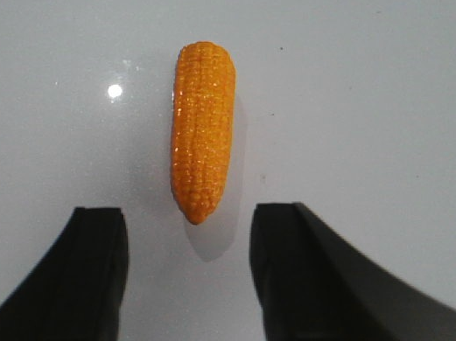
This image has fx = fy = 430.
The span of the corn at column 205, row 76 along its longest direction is 5.2 inches.
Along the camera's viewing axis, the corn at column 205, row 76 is 12.1 inches out.
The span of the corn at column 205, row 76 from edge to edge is 1.6 inches.
